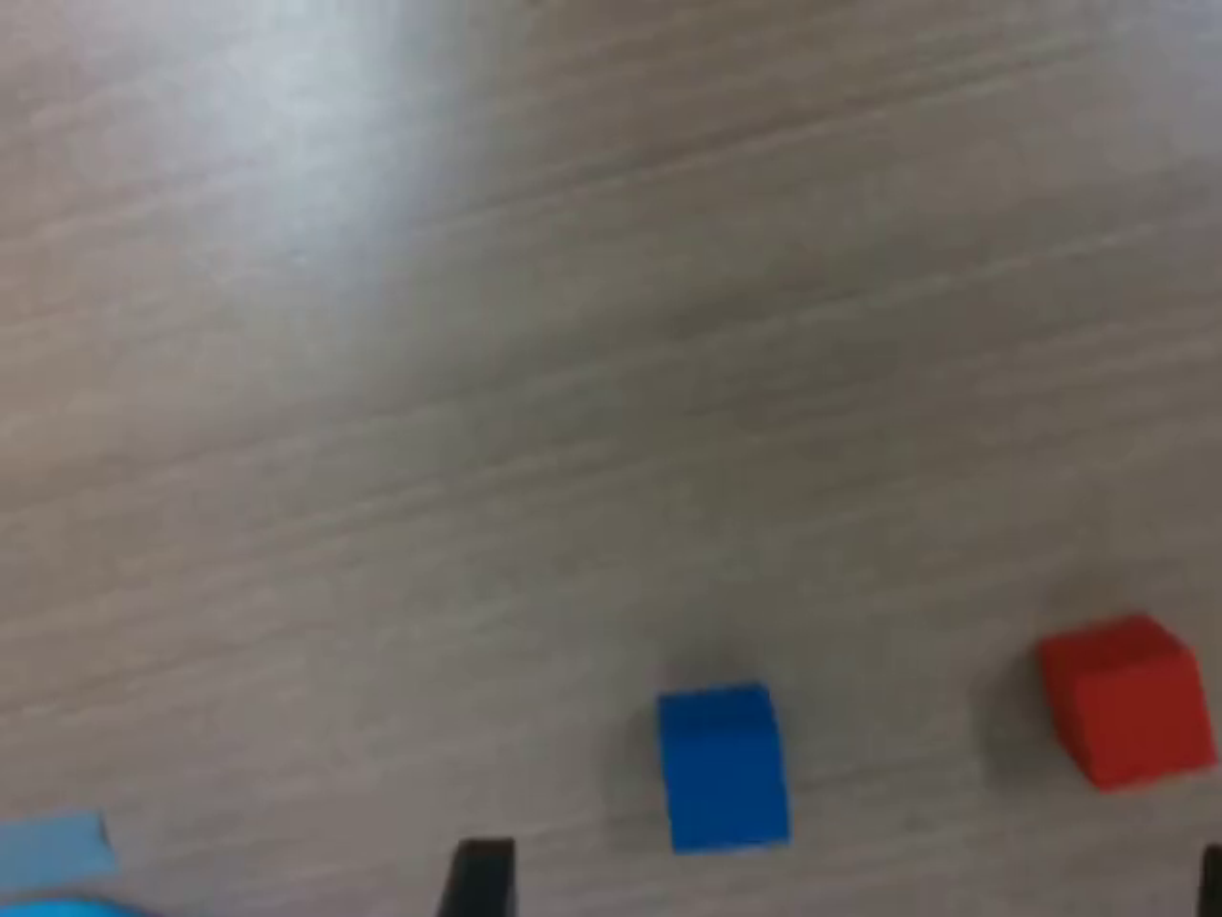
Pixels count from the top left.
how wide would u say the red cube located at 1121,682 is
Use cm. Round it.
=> 3 centimeters
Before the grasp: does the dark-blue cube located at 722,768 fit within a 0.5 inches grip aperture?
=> no
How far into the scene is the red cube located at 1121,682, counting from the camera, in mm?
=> 239 millimeters
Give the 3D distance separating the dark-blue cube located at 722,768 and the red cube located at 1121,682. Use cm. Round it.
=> 8 centimeters
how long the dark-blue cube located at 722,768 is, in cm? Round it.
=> 4 centimeters
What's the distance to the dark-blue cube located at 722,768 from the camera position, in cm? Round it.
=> 24 centimeters
